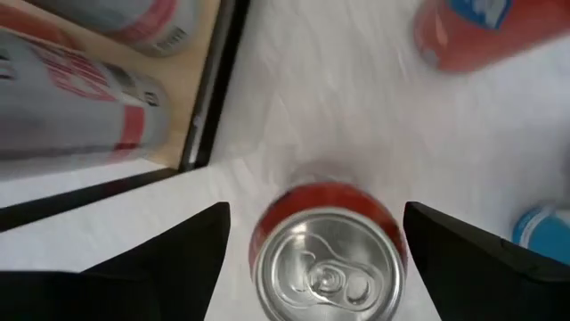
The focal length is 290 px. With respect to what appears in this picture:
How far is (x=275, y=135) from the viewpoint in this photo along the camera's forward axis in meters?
0.22

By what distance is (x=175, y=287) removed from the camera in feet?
0.22

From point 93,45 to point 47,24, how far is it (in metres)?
0.03

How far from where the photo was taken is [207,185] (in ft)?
0.76

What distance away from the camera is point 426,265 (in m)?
0.09

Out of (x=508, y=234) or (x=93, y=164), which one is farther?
(x=508, y=234)

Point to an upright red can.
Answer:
(327, 259)

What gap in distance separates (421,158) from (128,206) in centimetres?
23.8

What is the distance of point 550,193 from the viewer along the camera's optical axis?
0.21 m

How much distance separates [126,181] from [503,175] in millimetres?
246

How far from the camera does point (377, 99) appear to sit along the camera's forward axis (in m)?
0.21

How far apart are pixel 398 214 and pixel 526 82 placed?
0.13m

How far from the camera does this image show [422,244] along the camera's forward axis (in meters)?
0.09

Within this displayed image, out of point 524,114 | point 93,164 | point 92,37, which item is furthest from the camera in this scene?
point 524,114

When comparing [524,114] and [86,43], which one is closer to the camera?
[86,43]

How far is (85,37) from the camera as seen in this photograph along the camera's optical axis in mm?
181

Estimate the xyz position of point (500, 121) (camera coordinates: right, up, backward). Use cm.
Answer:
(15.3, 3.0, -20.5)

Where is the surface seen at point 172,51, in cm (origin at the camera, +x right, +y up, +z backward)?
(-6.9, 6.7, -17.1)
